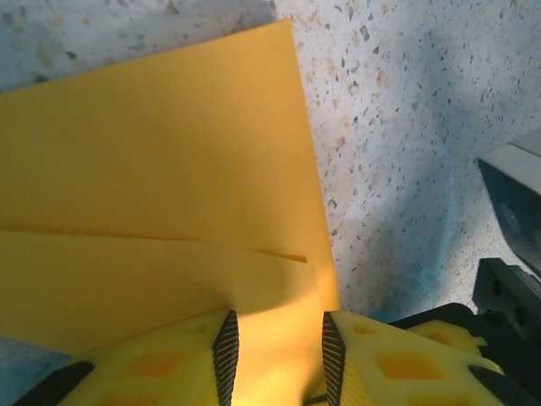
how far away is the paper seen at (149, 182) from the camera in this shot Answer: 7.0cm
Say which is more distant from the camera: pixel (416, 329) or pixel (312, 83). Answer: Pixel (416, 329)
Which has more distance from the camera: pixel (274, 363) or pixel (415, 325)? Answer: Pixel (415, 325)
Which one is closer to the lens, pixel (133, 83) or pixel (386, 318), in this image? Answer: Pixel (133, 83)
